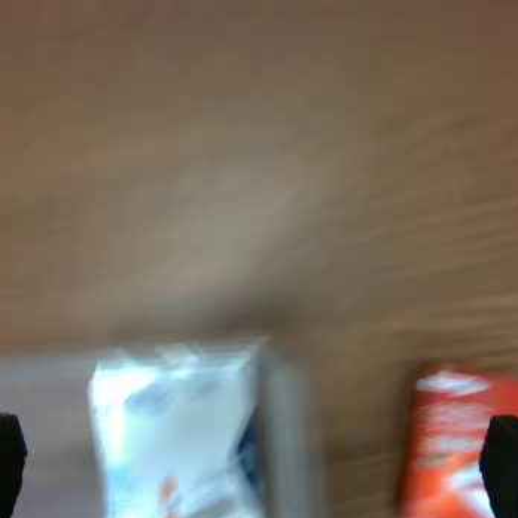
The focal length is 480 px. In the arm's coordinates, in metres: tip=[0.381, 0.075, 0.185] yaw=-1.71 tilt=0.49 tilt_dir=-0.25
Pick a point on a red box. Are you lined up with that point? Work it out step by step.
Red box: pixel (463, 395)
Going straight down, the gripper lands at: (227, 343)
Offset right in the image ≈ 0.127 m
Offset up in the image ≈ -0.024 m
Image right, in the arm's axes = (cos(yaw), sin(yaw)) = (cos(-1.71), sin(-1.71)) = (-0.139, -0.990)
Image up, in the arm's axes = (-sin(yaw), cos(yaw)) = (0.990, -0.139)
Move = offset right × image right + offset up × image up = 0.127 × (-0.139, -0.990) + (-0.024) × (0.990, -0.139) = (-0.041, -0.122) m
New position = tip + move = (0.381, 0.075) + (-0.041, -0.122) = (0.340, -0.047) m
Distance to move = √((-0.041)² + (-0.122)²) = 0.129 m
Lined up (within 0.02 m)? 0.129 ≥ 0.02, so no
